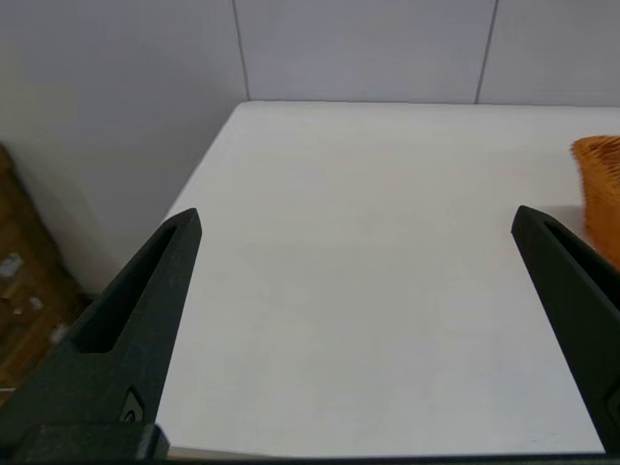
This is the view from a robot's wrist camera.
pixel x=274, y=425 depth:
31 cm
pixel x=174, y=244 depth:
10 cm
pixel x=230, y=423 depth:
31 cm
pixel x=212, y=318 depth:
39 cm
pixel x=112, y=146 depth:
91 cm
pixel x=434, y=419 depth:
30 cm
